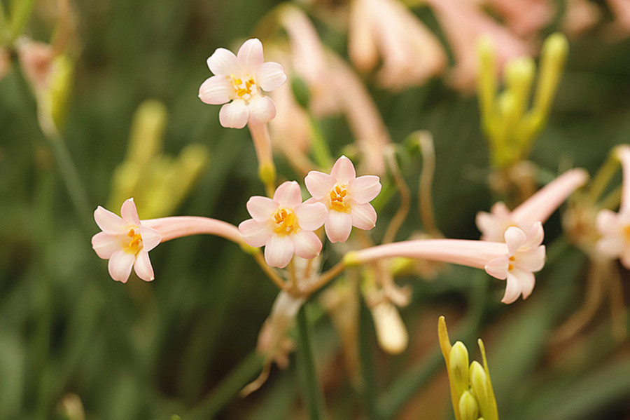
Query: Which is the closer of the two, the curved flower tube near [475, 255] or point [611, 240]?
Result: the curved flower tube near [475, 255]
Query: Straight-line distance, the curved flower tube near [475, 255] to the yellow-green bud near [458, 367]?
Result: around 1 inch
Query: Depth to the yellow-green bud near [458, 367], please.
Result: around 7 inches
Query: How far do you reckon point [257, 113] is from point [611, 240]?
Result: around 4 inches
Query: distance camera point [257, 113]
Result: around 7 inches
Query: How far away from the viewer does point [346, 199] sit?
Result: around 7 inches
